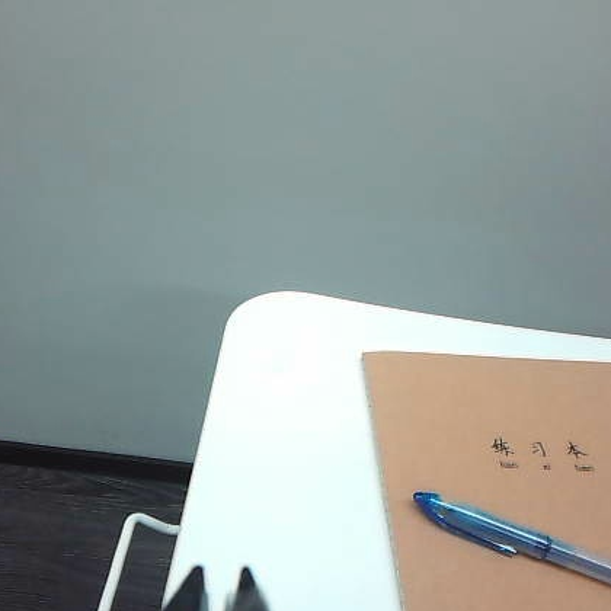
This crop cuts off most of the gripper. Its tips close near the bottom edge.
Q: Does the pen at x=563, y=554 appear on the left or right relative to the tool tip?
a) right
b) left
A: a
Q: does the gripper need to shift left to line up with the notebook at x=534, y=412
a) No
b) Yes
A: a
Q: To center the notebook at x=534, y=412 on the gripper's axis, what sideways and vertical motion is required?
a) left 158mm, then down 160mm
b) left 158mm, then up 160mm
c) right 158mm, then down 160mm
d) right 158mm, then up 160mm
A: c
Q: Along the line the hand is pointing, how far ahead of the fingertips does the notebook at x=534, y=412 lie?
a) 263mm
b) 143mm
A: a
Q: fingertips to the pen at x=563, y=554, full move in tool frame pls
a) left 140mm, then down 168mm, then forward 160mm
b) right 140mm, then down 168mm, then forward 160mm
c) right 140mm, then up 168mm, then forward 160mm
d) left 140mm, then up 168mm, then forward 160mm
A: b
